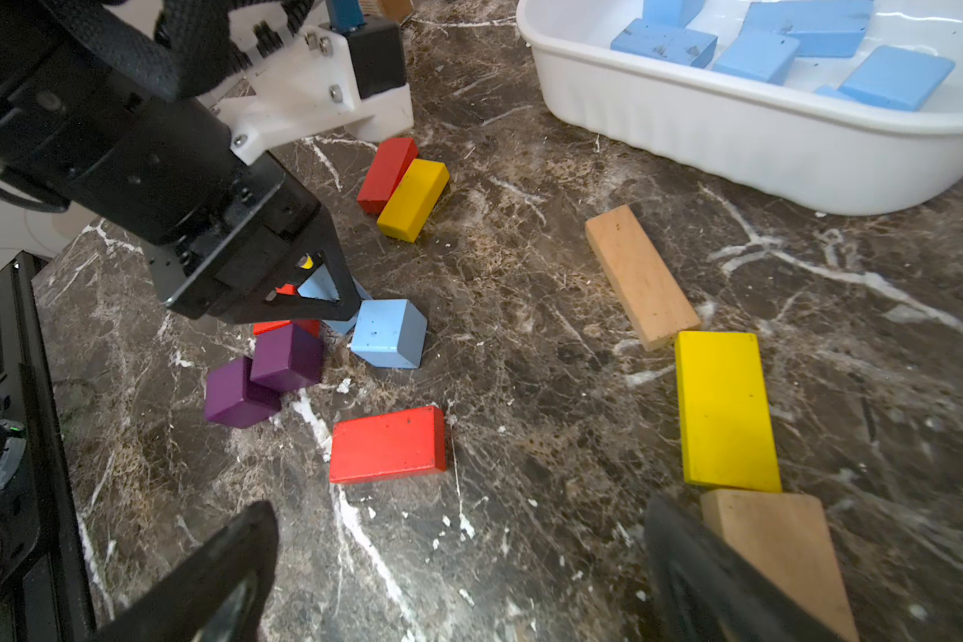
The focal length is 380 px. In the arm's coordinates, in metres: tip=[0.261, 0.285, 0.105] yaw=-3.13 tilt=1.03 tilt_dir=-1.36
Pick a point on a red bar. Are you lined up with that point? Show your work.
Red bar: pixel (388, 445)
Going straight down, the gripper lands at: (525, 529)
Error right in the image ≈ -0.066 m
Error up in the image ≈ 0.035 m
Image right, in the arm's axes = (cos(yaw), sin(yaw)) = (cos(-3.13), sin(-3.13)) = (-1.000, -0.012)
Image up, in the arm's axes = (-sin(yaw), cos(yaw)) = (0.012, -1.000)
Move = error right * image right + error up * image up = -0.066 * (-1.000, -0.012) + 0.035 * (0.012, -1.000) = (0.066, -0.034) m
New position = tip + move = (0.261, 0.285) + (0.066, -0.034) = (0.327, 0.251) m
Distance to move = sqrt(0.066^2 + (-0.034)^2) = 0.074 m
Lined up (within 0.02 m)? 0.074 >= 0.02, so no
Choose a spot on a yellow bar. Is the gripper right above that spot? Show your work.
Yellow bar: pixel (725, 409)
Going straight down, the gripper lands at: (525, 529)
Error right in the image ≈ 0.088 m
Error up in the image ≈ 0.040 m
Image right, in the arm's axes = (cos(yaw), sin(yaw)) = (cos(-3.13), sin(-3.13)) = (-1.000, -0.012)
Image up, in the arm's axes = (-sin(yaw), cos(yaw)) = (0.012, -1.000)
Move = error right * image right + error up * image up = 0.088 * (-1.000, -0.012) + 0.040 * (0.012, -1.000) = (-0.088, -0.041) m
New position = tip + move = (0.261, 0.285) + (-0.088, -0.041) = (0.173, 0.244) m
Distance to move = sqrt((-0.088)^2 + (-0.041)^2) = 0.097 m
Lined up (within 0.02 m)? 0.097 >= 0.02, so no
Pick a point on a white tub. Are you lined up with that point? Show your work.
White tub: pixel (680, 116)
Going straight down, the gripper lands at: (525, 529)
Error right in the image ≈ 0.101 m
Error up in the image ≈ 0.172 m
Image right, in the arm's axes = (cos(yaw), sin(yaw)) = (cos(-3.13), sin(-3.13)) = (-1.000, -0.012)
Image up, in the arm's axes = (-sin(yaw), cos(yaw)) = (0.012, -1.000)
Move = error right * image right + error up * image up = 0.101 * (-1.000, -0.012) + 0.172 * (0.012, -1.000) = (-0.099, -0.173) m
New position = tip + move = (0.261, 0.285) + (-0.099, -0.173) = (0.162, 0.112) m
Distance to move = sqrt((-0.099)^2 + (-0.173)^2) = 0.199 m
Lined up (within 0.02 m)? 0.199 >= 0.02, so no
